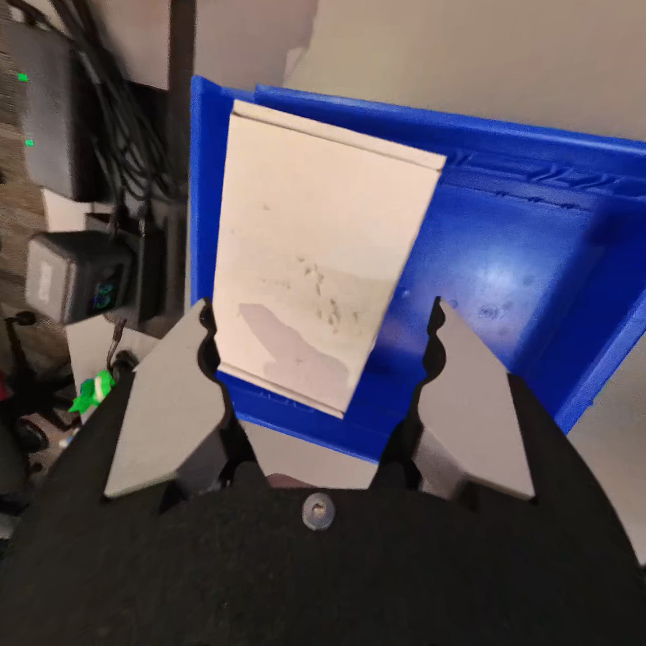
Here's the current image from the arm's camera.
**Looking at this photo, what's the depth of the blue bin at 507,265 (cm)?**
22.4 cm

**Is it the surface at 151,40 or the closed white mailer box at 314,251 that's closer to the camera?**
The closed white mailer box at 314,251

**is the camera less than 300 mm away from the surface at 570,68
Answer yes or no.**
Yes

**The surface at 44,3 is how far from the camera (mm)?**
230 mm

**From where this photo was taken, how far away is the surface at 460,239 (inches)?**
8.9 in

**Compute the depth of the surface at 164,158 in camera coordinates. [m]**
0.250 m

